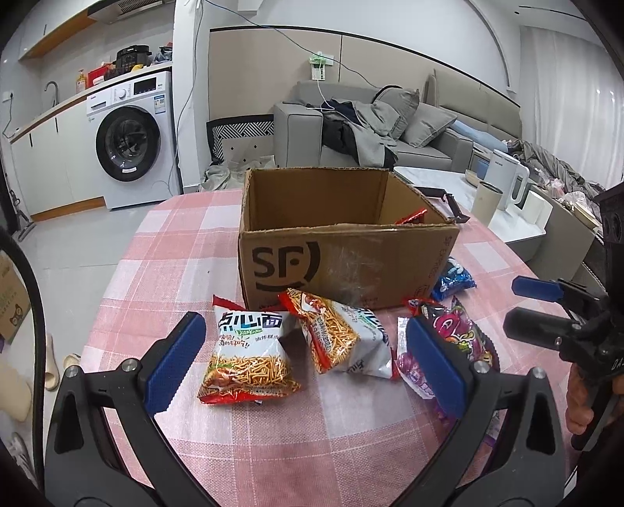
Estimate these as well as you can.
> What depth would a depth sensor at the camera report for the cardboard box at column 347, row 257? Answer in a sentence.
The cardboard box at column 347, row 257 sits about 0.8 feet away.
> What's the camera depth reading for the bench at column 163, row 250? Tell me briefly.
Somewhere near 1.4 feet.
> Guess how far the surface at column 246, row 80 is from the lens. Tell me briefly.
7.1 feet from the camera.
